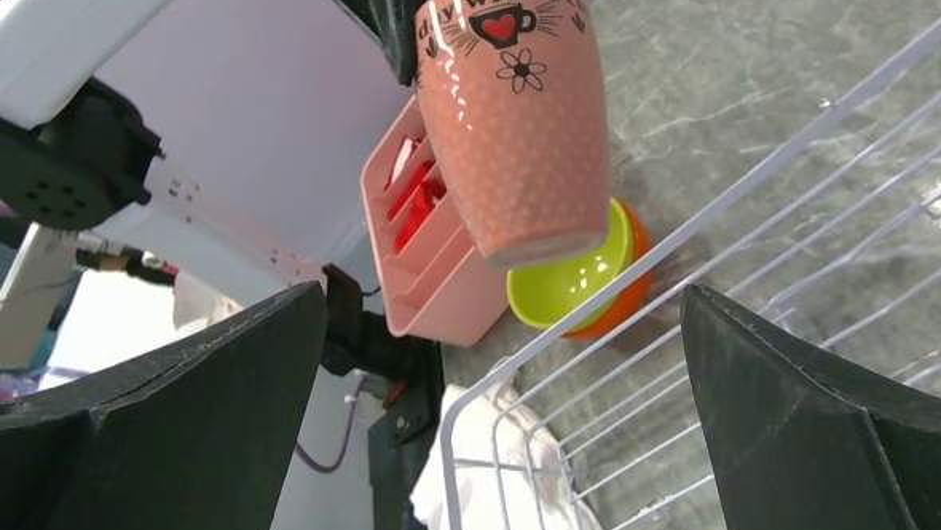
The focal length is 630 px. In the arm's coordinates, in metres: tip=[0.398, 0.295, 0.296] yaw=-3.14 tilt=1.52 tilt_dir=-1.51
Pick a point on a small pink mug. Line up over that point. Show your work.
Small pink mug: at (512, 93)
Where the gripper would land: (921, 487)
Error right in the picture ≈ -0.002 m
Error up in the picture ≈ 0.072 m
Picture right, in the arm's axes = (cos(yaw), sin(yaw)) = (cos(-3.14), sin(-3.14)) = (-1.000, -0.002)
Picture up, in the arm's axes = (-sin(yaw), cos(yaw)) = (0.002, -1.000)
Move = error right × picture right + error up × picture up = -0.002 × (-1.000, -0.002) + 0.072 × (0.002, -1.000) = (0.002, -0.072) m
Goal = tip + move = (0.398, 0.295) + (0.002, -0.072) = (0.400, 0.223) m
Distance to move = √(0.002² + (-0.072)²) = 0.072 m
Lined up before the move (within 0.02 m)? 0.072 ≥ 0.02, so no
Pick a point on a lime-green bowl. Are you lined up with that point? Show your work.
Lime-green bowl: at (544, 292)
Where the gripper would land: (921, 487)
Error right in the picture ≈ -0.205 m
Error up in the picture ≈ 0.166 m
Picture right, in the arm's axes = (cos(yaw), sin(yaw)) = (cos(-3.14), sin(-3.14)) = (-1.000, -0.002)
Picture up, in the arm's axes = (-sin(yaw), cos(yaw)) = (0.002, -1.000)
Move = error right × picture right + error up × picture up = -0.205 × (-1.000, -0.002) + 0.166 × (0.002, -1.000) = (0.205, -0.166) m
Goal = tip + move = (0.398, 0.295) + (0.205, -0.166) = (0.603, 0.129) m
Distance to move = √(0.205² + (-0.166)²) = 0.264 m
Lined up (within 0.02 m)? 0.264 ≥ 0.02, so no
